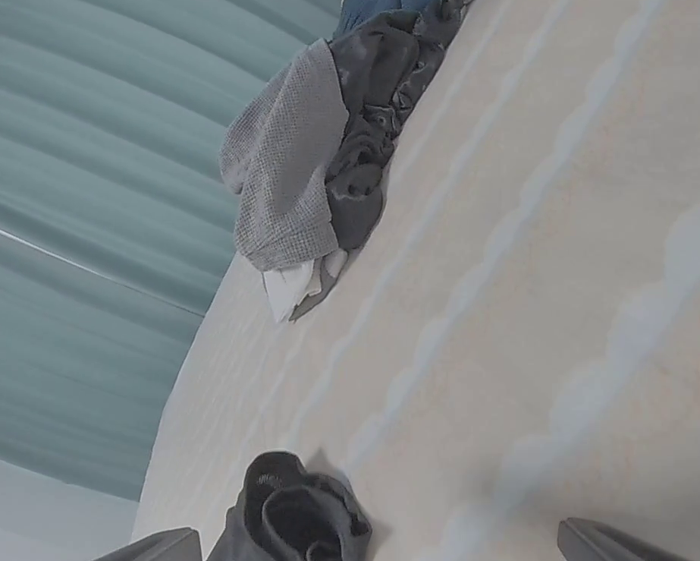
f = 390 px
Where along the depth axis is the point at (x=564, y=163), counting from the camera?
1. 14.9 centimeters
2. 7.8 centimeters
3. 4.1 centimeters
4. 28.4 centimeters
1. 14.9 centimeters
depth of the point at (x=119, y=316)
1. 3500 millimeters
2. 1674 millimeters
2. 1674 millimeters
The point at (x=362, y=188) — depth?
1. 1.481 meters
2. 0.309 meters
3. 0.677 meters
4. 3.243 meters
2. 0.309 meters
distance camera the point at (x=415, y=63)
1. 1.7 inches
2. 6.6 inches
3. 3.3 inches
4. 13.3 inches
4. 13.3 inches
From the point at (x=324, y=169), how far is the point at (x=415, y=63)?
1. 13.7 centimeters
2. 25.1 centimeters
1. 13.7 centimeters
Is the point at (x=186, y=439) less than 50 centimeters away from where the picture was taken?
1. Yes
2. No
2. No
